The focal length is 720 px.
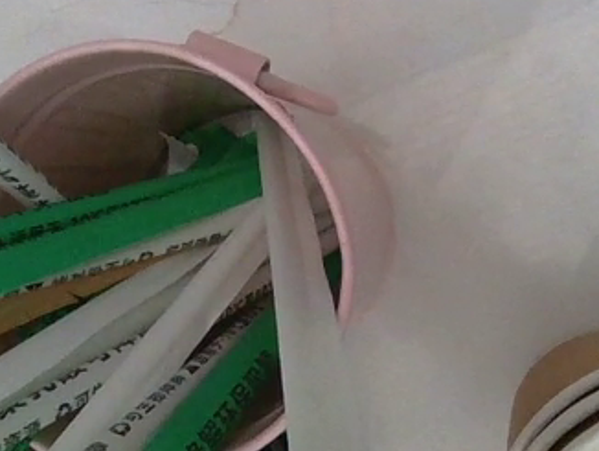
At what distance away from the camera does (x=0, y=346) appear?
163mm

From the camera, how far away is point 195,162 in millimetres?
229

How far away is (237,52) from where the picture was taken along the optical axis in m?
0.160

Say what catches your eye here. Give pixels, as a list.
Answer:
- pink cup [361, 240]

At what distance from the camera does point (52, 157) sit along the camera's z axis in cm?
18.7

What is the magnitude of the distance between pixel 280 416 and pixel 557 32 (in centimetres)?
16.4

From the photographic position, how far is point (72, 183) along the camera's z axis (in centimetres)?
20.1

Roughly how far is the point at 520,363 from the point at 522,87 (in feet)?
0.308

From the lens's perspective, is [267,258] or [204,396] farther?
[267,258]

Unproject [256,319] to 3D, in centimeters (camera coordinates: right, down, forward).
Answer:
(-1.1, 2.5, 19.3)

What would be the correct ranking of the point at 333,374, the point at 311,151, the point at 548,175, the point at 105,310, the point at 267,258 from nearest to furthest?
1. the point at 333,374
2. the point at 311,151
3. the point at 105,310
4. the point at 267,258
5. the point at 548,175

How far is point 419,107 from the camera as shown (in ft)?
0.822

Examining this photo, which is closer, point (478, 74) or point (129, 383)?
point (129, 383)

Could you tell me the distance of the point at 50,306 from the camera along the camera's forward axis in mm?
166

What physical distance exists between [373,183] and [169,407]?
0.108 meters

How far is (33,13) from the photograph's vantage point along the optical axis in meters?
0.278

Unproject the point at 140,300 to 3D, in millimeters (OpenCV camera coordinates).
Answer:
(-38, 18, 173)
